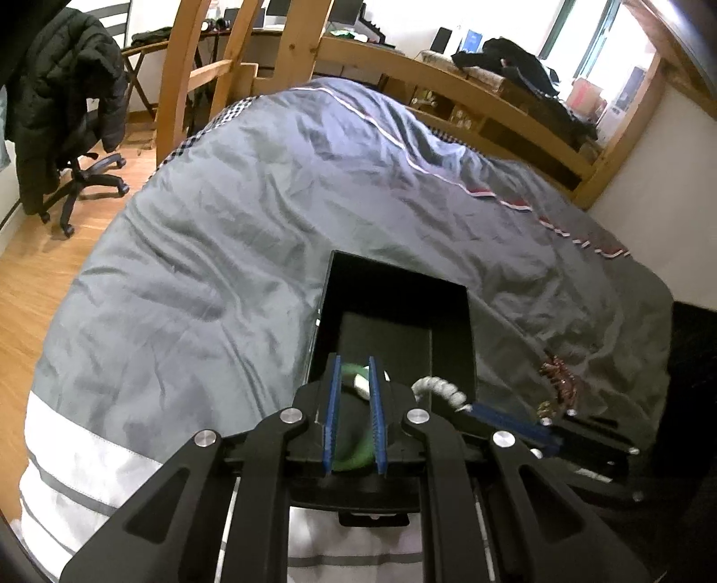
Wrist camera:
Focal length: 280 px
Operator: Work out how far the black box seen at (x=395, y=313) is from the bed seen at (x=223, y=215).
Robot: 7.4 inches
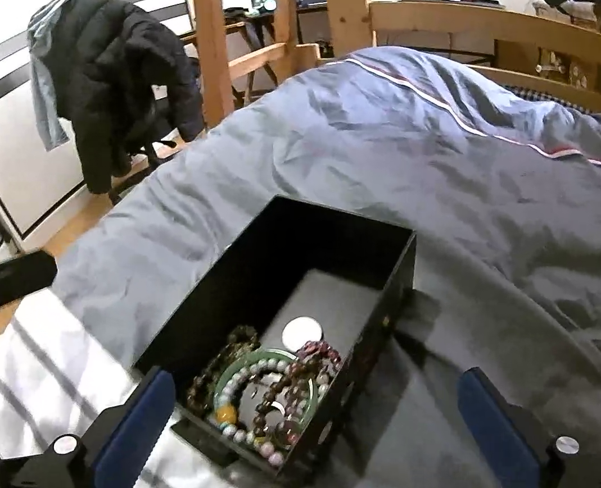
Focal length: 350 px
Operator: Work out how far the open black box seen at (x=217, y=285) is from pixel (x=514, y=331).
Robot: 8.6 inches
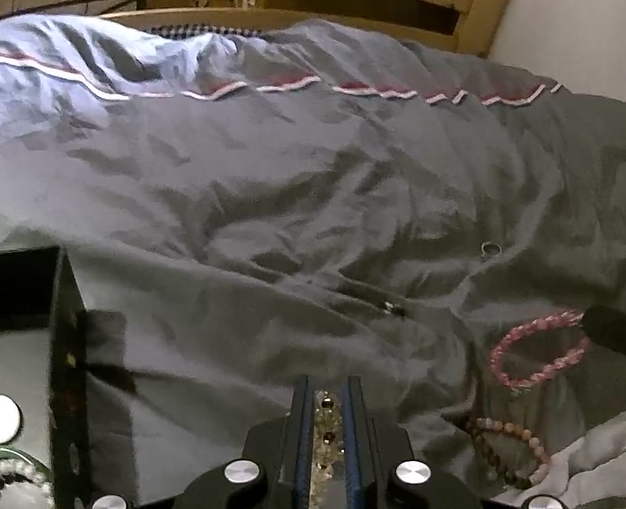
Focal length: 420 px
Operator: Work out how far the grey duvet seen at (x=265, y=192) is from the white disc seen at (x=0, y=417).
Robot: 10.4 inches
